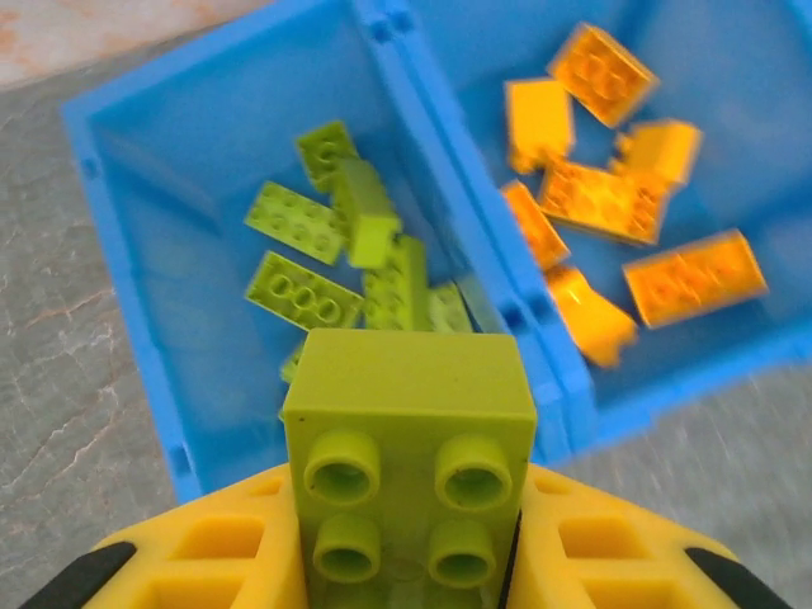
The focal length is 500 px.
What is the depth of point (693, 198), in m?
0.287
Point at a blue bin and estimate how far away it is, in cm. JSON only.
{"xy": [731, 66], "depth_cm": 22.4}
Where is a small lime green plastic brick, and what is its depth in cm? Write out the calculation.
Position in the image: (306, 298)
Opposite edges: (255, 273), (354, 324)
Apparent span = √((354 − 255)² + (324 − 273)²) = 111 px
True span ≈ 6.8 cm
Depth = focal length × true span / apparent span = 500 × 6.8 / 111 = 30.6 cm
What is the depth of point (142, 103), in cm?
22.9
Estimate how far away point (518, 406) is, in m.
0.064
